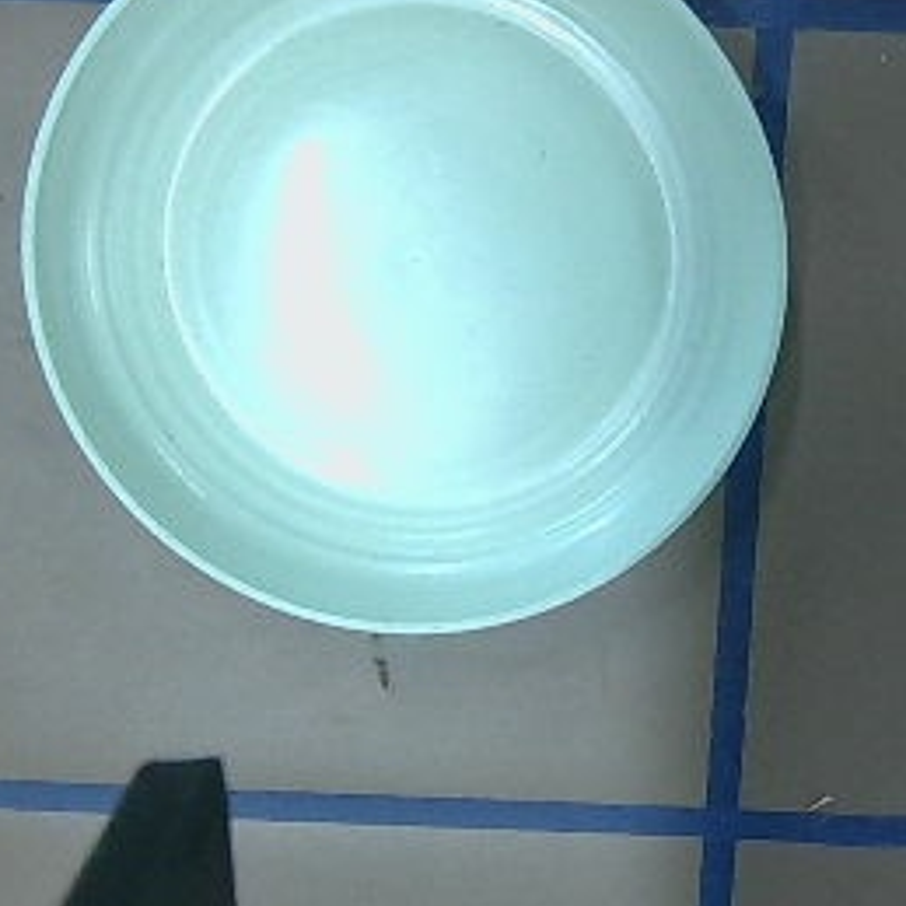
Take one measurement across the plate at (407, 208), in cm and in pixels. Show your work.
Physical size ≈ 19.8 cm
Opposite edges: (22, 255), (785, 255)
Size in the image = 785 - 22 = 763 px
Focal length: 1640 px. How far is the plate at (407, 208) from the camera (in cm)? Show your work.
Distance = focal length · physical size / size in the image = 1640 · 19.8 / 763 = 42.6 cm
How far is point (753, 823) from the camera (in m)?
0.493
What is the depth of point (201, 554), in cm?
44.7
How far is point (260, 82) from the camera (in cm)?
43.1
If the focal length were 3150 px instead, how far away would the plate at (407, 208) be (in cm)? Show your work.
Distance = focal length · physical size / size in the image = 3150 · 19.8 / 763 = 81.7 cm
